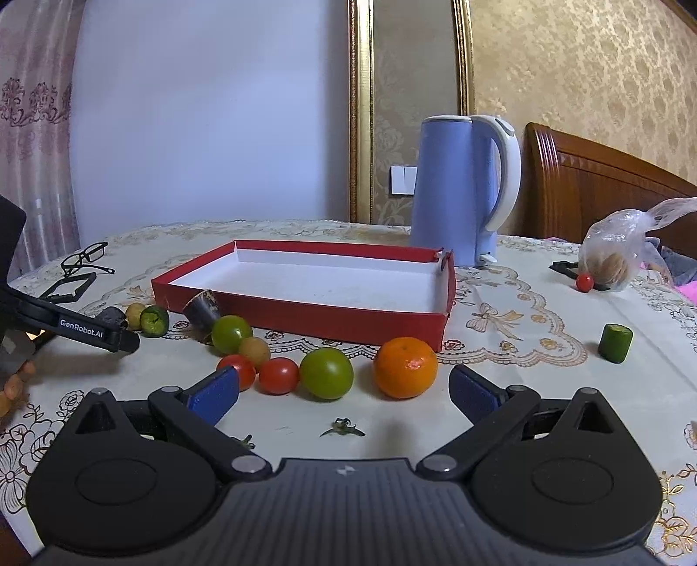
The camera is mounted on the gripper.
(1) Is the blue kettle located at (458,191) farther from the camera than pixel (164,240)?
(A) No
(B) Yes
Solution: A
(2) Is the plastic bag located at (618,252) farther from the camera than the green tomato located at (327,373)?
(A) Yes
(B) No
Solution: A
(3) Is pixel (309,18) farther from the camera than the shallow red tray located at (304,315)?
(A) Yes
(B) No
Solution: A
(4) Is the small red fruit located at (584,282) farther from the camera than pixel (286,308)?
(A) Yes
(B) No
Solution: A
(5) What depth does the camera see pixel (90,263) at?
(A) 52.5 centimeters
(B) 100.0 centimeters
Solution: A
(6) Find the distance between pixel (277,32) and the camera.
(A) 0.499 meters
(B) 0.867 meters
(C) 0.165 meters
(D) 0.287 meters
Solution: B
